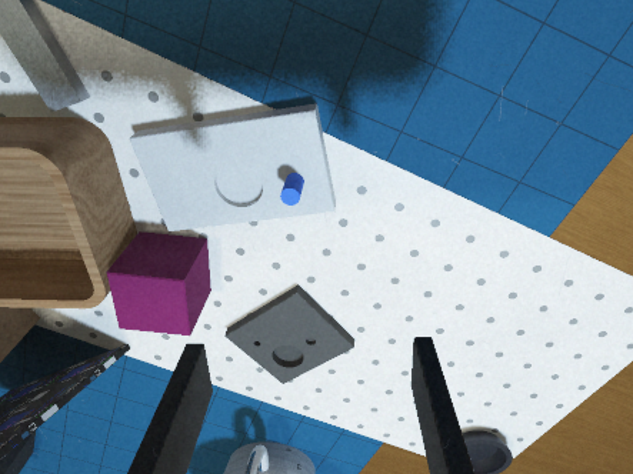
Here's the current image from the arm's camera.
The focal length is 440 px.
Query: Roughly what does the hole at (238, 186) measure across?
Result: 27 mm.
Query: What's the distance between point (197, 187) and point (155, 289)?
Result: 62 mm.
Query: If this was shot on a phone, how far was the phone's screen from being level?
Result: 34°.
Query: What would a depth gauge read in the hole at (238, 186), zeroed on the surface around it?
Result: 4 mm.
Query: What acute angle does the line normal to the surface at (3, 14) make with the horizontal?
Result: 90°.
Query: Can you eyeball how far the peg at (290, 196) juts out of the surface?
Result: 19 mm.
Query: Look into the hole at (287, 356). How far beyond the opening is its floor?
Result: 6 mm.
